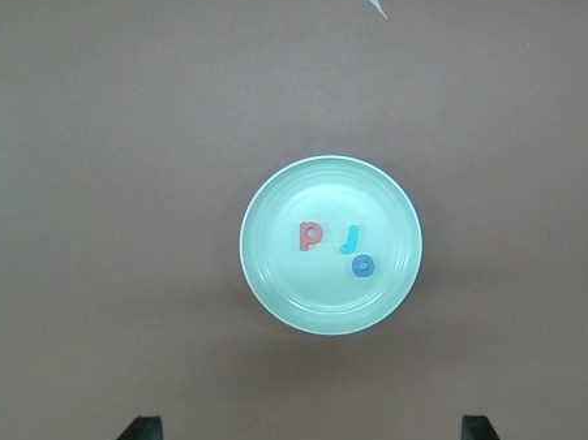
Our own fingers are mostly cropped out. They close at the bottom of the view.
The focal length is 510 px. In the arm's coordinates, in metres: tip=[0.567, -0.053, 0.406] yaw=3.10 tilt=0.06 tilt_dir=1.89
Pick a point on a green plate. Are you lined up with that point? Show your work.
Green plate: at (331, 237)
Spot straight below the gripper: (328, 238)
Gap right in the picture ≈ 0.003 m
Gap up in the picture ≈ 0.002 m
Picture right, in the arm's axes = (cos(yaw), sin(yaw)) = (cos(3.10), sin(3.10)) = (-0.999, 0.042)
Picture up, in the arm's axes = (-sin(yaw), cos(yaw)) = (-0.042, -0.999)
Move = gap right × picture right + gap up × picture up = 0.003 × (-0.999, 0.042) + 0.002 × (-0.042, -0.999) = (-0.003, -0.002) m
Goal = tip + move = (0.567, -0.053) + (-0.003, -0.002) = (0.564, -0.055) m
Length of the move = √((-0.003)² + (-0.002)²) = 0.004 m
Lined up (within 0.02 m)? 0.004 < 0.02, so yes
